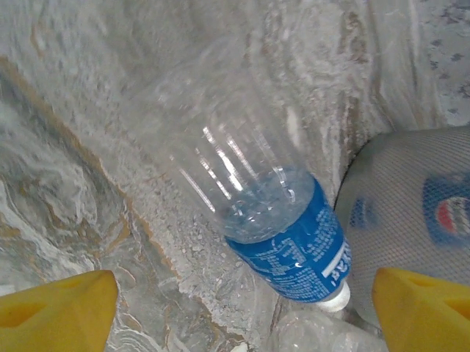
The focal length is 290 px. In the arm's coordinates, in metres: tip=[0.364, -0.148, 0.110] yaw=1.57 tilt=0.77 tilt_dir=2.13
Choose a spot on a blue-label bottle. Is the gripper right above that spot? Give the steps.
Blue-label bottle: pixel (290, 242)
Spot straight below the gripper: (141, 229)
Gap right in the image ≈ 0.062 m
Gap up in the image ≈ -0.006 m
Image right, in the arm's axes = (cos(yaw), sin(yaw)) = (cos(1.57), sin(1.57)) = (0.001, 1.000)
Image up, in the arm's axes = (-sin(yaw), cos(yaw)) = (-1.000, 0.001)
Move = gap right · image right + gap up · image up = 0.062 · (0.001, 1.000) + (-0.006) · (-1.000, 0.001) = (0.006, 0.062) m
New position = tip + move = (0.364, -0.148) + (0.006, 0.062) = (0.370, -0.086) m
Distance to move = √(0.006² + 0.062²) = 0.062 m
Lined up (within 0.02 m)? 0.062 ≥ 0.02, so no
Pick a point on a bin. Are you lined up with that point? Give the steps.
Bin: pixel (411, 205)
Spot straight below the gripper: (141, 229)
Gap right in the image ≈ 0.181 m
Gap up in the image ≈ 0.003 m
Image right, in the arm's axes = (cos(yaw), sin(yaw)) = (cos(1.57), sin(1.57)) = (0.001, 1.000)
Image up, in the arm's axes = (-sin(yaw), cos(yaw)) = (-1.000, 0.001)
Move = gap right · image right + gap up · image up = 0.181 · (0.001, 1.000) + 0.003 · (-1.000, 0.001) = (-0.003, 0.181) m
New position = tip + move = (0.364, -0.148) + (-0.003, 0.181) = (0.361, 0.033) m
Distance to move = √((-0.003)² + 0.181²) = 0.181 m
Lined up (within 0.02 m)? 0.181 ≥ 0.02, so no
